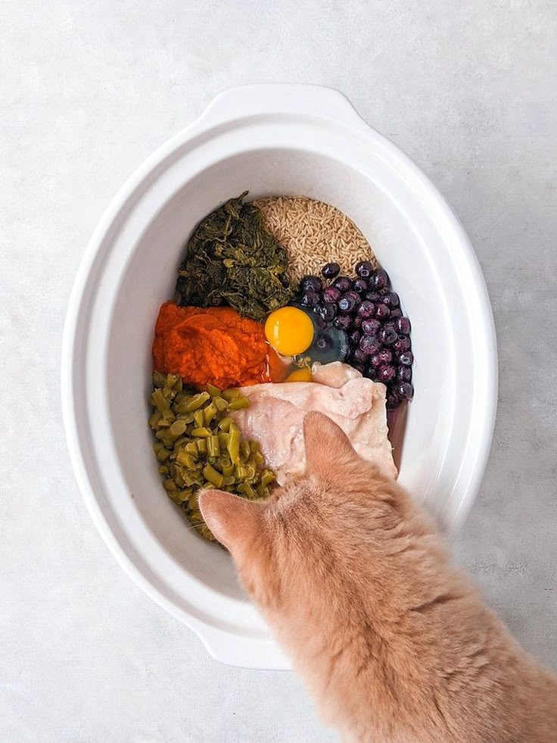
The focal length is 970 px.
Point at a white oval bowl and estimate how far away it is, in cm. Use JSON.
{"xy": [144, 279], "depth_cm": 61.0}
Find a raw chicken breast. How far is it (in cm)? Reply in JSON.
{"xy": [322, 398], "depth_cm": 65.8}
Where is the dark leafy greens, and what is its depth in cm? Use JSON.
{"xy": [234, 263], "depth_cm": 65.6}
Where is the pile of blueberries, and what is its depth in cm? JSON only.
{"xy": [365, 324], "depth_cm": 65.6}
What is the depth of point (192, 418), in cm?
62.8
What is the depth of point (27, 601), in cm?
73.3
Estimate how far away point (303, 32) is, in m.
0.72
